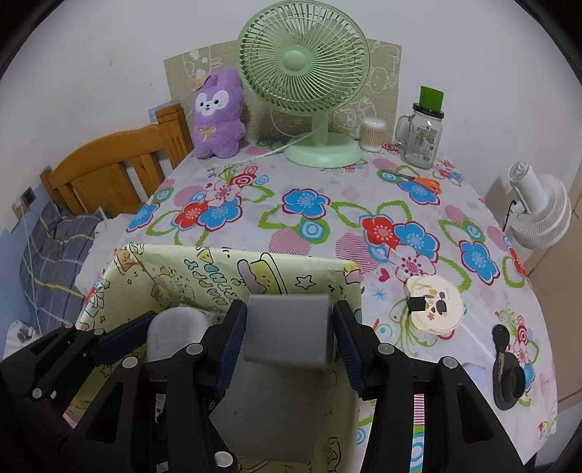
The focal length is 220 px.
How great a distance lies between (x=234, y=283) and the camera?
16.4 cm

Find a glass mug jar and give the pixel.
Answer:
(420,135)

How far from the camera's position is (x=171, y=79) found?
401mm

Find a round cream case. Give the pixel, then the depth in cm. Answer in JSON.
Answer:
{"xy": [434, 307], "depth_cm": 19.7}

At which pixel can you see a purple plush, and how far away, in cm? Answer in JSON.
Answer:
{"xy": [218, 112], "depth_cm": 40.4}

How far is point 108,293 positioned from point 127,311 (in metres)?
0.027

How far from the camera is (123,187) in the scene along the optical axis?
630mm

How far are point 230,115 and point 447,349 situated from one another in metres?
0.550

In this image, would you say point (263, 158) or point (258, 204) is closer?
point (258, 204)

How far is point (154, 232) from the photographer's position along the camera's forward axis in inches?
12.44

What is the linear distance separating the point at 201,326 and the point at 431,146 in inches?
19.82

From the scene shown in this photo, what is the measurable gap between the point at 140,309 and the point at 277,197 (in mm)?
256

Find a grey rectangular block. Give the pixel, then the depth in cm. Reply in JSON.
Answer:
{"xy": [287, 330], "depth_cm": 10.5}

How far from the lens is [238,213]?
328 mm

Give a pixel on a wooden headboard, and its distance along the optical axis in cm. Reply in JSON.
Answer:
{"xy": [116, 171], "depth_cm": 57.4}

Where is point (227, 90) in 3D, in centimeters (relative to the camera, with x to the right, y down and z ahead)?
(-13.5, -35.2, 39.0)

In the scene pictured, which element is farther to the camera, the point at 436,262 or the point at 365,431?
the point at 436,262

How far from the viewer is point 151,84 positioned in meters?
0.402

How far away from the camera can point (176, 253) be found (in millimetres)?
153

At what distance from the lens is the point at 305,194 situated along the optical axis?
1.151 ft

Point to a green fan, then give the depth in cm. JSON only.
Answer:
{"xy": [303, 61], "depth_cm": 23.4}

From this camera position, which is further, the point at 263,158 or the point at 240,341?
the point at 263,158

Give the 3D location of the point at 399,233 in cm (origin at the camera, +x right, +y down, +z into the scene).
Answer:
(15.3, -2.2, 28.3)
